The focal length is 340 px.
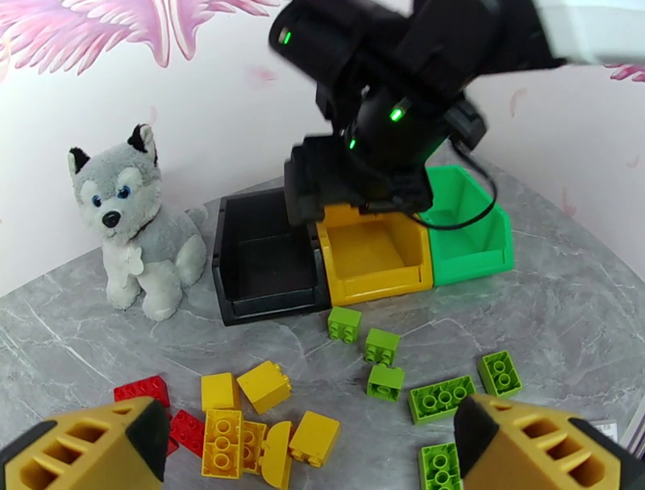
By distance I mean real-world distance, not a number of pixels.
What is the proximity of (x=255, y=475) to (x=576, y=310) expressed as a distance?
1.424 ft

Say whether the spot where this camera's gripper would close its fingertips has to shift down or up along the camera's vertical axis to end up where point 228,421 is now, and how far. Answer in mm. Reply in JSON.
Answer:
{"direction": "down", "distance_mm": 97}

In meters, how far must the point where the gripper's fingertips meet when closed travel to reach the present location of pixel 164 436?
0.050

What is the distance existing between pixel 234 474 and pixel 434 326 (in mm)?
263

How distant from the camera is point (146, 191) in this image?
1.096 feet

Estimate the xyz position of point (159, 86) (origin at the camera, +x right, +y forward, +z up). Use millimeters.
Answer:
(-245, 448, 264)

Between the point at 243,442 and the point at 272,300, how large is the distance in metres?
0.158

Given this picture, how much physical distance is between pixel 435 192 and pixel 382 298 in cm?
20.1

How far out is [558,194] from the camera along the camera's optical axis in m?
0.552

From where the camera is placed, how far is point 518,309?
0.360 meters

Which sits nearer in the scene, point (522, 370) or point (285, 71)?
point (522, 370)

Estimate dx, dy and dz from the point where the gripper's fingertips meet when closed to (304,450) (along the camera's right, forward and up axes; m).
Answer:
(-0.009, 0.156, -0.116)

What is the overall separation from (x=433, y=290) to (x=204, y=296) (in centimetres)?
29.4

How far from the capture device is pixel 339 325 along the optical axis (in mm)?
348

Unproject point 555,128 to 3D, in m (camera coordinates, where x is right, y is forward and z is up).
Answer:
(0.483, 0.500, 0.247)

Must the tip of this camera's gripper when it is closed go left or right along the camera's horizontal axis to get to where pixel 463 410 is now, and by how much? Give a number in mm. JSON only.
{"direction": "right", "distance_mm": 43}

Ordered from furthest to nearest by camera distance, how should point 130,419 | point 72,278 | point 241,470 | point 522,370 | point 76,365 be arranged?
1. point 72,278
2. point 76,365
3. point 522,370
4. point 241,470
5. point 130,419

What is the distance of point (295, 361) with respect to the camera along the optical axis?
348 millimetres

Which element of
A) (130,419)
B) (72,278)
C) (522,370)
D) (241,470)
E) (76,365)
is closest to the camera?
(130,419)

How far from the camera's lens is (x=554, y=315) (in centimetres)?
34.1

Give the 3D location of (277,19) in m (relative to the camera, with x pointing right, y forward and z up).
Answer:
(-0.022, 0.170, 0.143)

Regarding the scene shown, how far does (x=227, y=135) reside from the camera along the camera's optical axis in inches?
21.77

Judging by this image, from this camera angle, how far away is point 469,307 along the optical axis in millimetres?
374

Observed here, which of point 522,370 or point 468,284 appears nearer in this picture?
point 522,370

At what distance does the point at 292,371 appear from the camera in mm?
340

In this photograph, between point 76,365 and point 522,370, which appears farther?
point 76,365

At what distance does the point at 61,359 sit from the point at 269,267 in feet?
1.123
